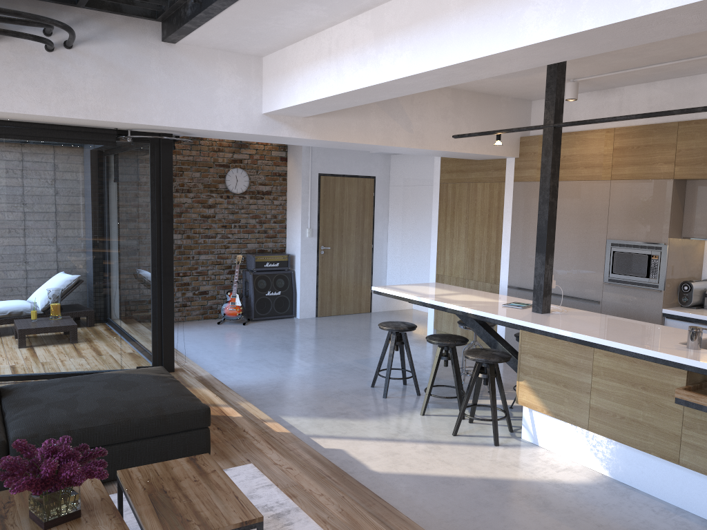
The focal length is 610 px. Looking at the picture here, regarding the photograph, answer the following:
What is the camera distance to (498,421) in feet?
16.2

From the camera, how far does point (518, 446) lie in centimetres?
442

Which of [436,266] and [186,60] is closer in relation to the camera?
[186,60]

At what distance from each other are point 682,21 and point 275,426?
3.46m

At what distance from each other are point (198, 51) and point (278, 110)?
0.74 m

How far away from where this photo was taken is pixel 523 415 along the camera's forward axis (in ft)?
14.9

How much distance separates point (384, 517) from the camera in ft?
10.4

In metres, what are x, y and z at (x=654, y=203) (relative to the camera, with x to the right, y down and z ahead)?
(2.64, -0.62, 5.37)

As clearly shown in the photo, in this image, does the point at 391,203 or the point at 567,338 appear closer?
the point at 567,338

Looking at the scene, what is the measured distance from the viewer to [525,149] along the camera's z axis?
657cm

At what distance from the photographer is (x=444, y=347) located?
5042 mm

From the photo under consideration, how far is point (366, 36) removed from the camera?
371 cm

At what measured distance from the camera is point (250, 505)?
7.70 ft

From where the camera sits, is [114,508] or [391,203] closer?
[114,508]

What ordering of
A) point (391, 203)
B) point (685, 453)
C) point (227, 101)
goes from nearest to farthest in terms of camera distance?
point (685, 453)
point (227, 101)
point (391, 203)

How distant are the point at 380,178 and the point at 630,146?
4473mm

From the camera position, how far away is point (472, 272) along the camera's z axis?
288 inches

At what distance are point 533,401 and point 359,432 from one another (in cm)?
129

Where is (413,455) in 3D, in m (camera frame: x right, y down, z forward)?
(0.41, 1.25, 4.22)

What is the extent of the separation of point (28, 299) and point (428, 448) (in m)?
3.42

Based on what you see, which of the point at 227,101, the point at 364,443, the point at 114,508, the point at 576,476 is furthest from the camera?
the point at 227,101

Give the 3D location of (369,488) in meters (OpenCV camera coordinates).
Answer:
(0.09, 1.30, 3.72)

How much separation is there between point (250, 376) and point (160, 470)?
11.1ft
